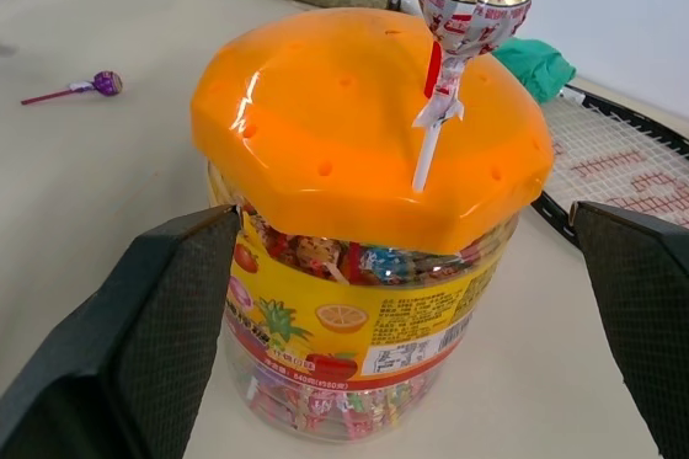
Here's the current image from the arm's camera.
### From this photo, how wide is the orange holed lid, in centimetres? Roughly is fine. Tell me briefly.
About 14 cm, judging by the image.

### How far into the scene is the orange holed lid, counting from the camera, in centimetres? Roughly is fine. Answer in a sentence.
That's 16 cm.

